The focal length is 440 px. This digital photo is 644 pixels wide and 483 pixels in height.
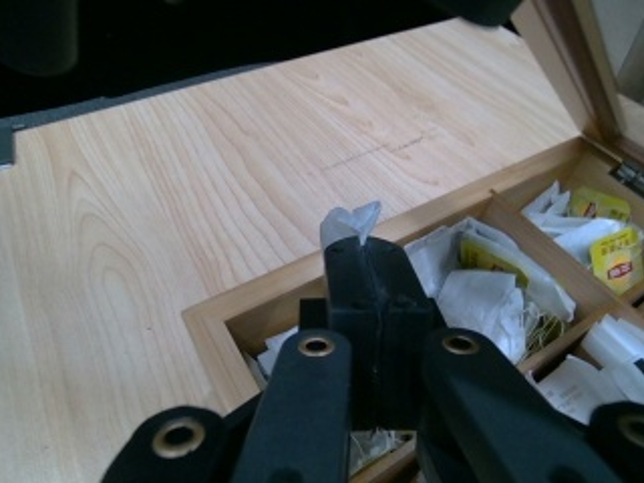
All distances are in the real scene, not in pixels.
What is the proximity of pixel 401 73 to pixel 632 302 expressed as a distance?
310mm

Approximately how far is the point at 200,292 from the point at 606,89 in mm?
219

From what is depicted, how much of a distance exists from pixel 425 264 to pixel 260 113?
0.227 meters

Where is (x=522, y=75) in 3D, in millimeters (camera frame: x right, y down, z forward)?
(197, -163, 427)

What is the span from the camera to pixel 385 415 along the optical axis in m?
0.081

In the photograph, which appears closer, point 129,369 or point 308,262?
point 308,262

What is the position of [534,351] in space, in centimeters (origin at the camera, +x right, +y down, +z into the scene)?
(8.2, 4.2, 16.8)

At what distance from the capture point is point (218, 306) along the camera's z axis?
0.527ft

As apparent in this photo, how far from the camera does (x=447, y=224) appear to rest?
0.654 ft

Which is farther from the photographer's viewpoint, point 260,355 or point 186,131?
point 186,131

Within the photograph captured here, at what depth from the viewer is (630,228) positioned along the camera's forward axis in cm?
21.0

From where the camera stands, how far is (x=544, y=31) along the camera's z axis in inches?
5.69

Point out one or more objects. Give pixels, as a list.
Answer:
- small pale tea bag (349, 222)

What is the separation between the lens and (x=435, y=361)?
6.8 cm

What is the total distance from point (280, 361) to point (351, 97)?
13.91 inches

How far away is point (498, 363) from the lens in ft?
0.218

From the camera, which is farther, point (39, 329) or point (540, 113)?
point (540, 113)

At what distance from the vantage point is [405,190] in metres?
0.313
